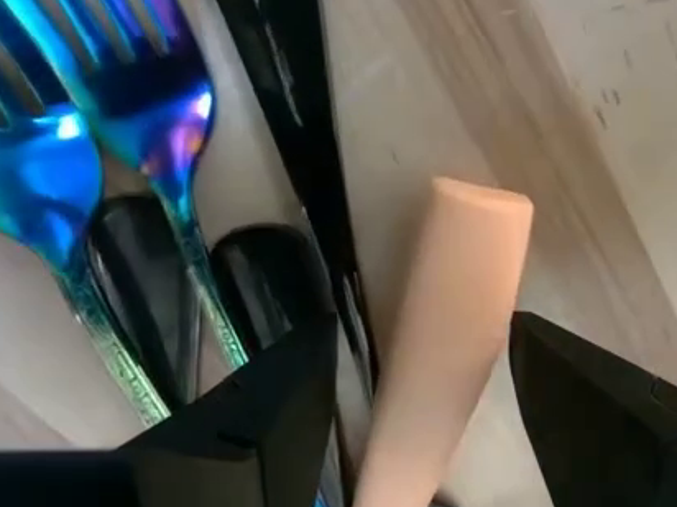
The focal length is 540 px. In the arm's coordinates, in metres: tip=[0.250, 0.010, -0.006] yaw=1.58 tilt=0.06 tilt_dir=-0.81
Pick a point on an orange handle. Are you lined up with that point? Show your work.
Orange handle: pixel (436, 343)
Where the gripper would land: (438, 342)
Error right in the image ≈ -0.001 m
Error up in the image ≈ 0.005 m
Image right, in the arm's axes = (cos(yaw), sin(yaw)) = (cos(1.58), sin(1.58)) = (-0.009, 1.000)
Image up, in the arm's axes = (-sin(yaw), cos(yaw)) = (-1.000, -0.009)
Move = error right × image right + error up × image up = -0.001 × (-0.009, 1.000) + 0.005 × (-1.000, -0.009) = (-0.005, -0.001) m
Goal = tip + move = (0.250, 0.010) + (-0.005, -0.001) = (0.245, 0.009) m
Distance to move = √((-0.005)² + (-0.001)²) = 0.005 m
Lined up (within 0.02 m)? 0.005 < 0.02, so yes
